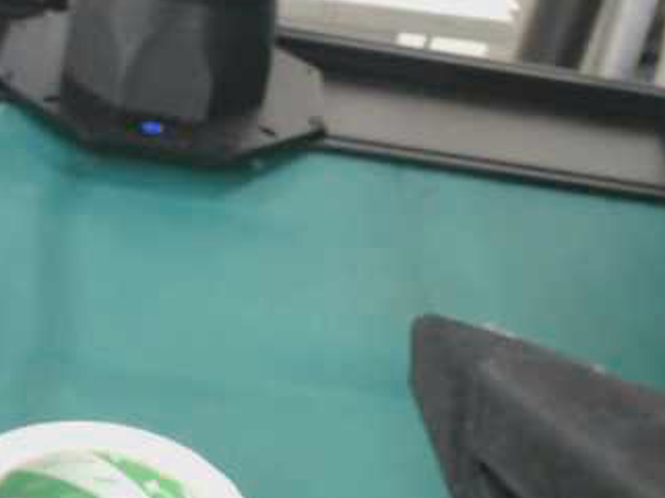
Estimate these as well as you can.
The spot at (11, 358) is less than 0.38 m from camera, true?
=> No
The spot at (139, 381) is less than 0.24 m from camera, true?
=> No
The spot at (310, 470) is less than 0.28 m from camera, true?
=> No
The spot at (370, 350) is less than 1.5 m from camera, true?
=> Yes
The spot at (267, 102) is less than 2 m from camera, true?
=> Yes
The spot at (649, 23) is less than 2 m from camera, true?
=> No
